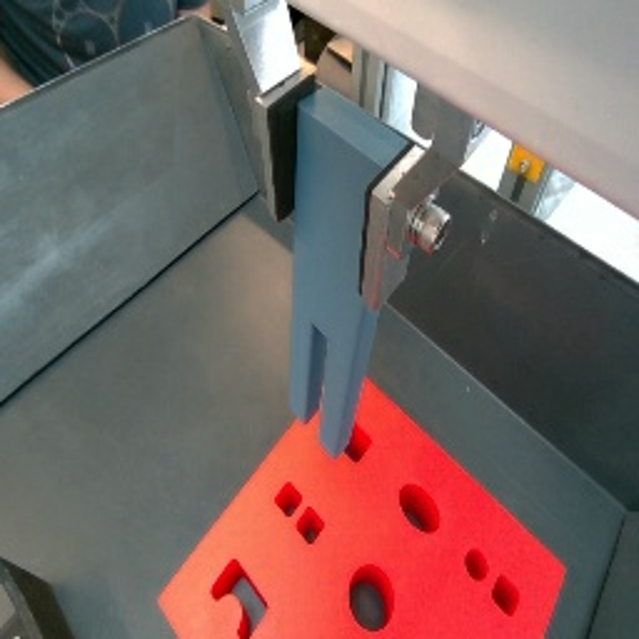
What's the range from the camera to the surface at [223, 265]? about 529 mm
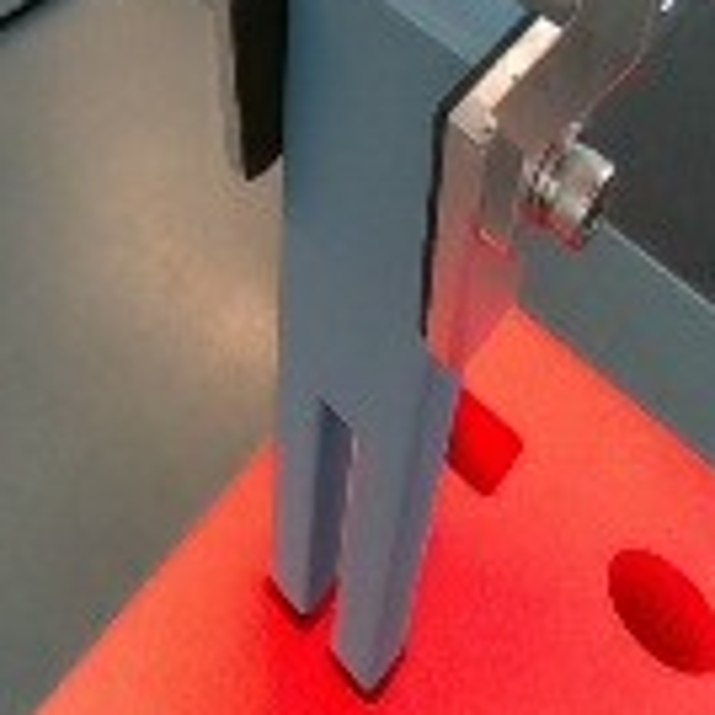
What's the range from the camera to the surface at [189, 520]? about 312 mm
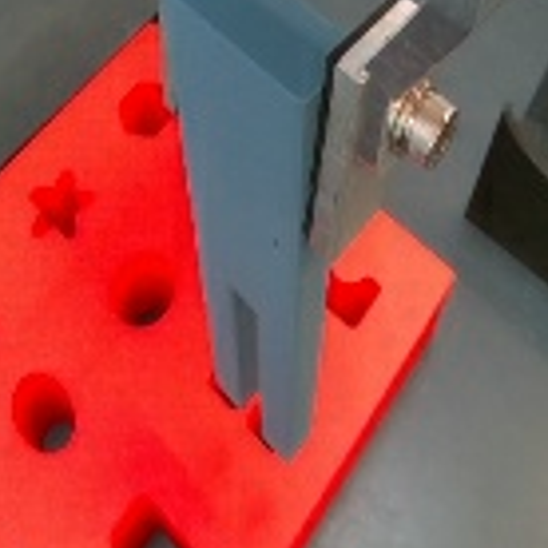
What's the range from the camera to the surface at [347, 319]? about 353 mm
